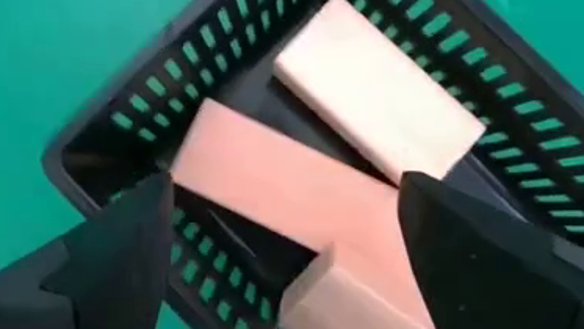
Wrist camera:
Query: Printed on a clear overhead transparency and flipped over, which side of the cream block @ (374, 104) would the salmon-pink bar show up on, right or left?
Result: right
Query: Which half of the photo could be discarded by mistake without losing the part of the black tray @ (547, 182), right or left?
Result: left
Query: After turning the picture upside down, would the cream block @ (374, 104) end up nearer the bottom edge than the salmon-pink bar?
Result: yes
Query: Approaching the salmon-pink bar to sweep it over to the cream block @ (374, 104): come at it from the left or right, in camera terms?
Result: left
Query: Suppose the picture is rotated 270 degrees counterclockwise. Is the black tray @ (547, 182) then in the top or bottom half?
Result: bottom
